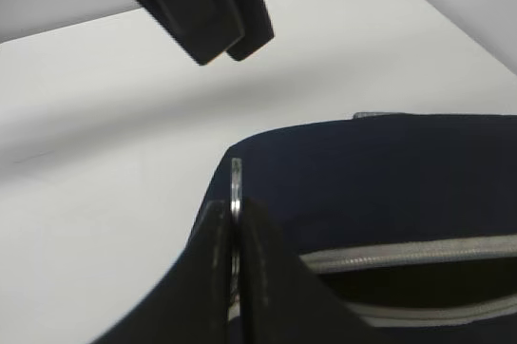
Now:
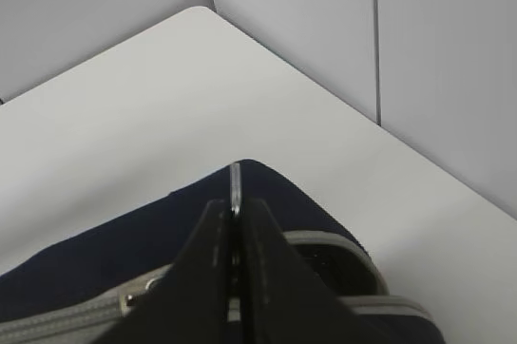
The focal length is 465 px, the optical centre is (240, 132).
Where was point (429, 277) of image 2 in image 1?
out of view
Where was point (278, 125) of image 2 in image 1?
[449, 87]
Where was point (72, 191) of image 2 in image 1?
[242, 96]
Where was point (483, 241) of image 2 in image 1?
out of view
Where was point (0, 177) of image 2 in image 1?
[170, 68]
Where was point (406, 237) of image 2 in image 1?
out of view
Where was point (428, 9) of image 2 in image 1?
out of view
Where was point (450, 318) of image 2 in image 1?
out of view
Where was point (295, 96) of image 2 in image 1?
[466, 65]
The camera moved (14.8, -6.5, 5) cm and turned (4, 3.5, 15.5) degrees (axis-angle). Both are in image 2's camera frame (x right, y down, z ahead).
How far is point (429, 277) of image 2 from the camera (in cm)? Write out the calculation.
In image 1: out of view, so can't triangulate
Estimated depth ≈ 34.3 cm
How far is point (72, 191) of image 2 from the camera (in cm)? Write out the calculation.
In image 1: (242, 96)
Lens distortion: small
Corrected for the turn = (242, 96) rotated by (-4, -3.5, -15.5) degrees = (209, 133)
Disparity in x = 209 - 72 = 137 px
Pixels from centre = 209 - 240 = -31 px
Depth = (focal length × move right - pixels from centre × move ahead) / disparity = (465 × 14.8 - (-31) × 5) / 137 = (6882 - (-155)) / 137 = 7037 / 137 = 51.4 cm
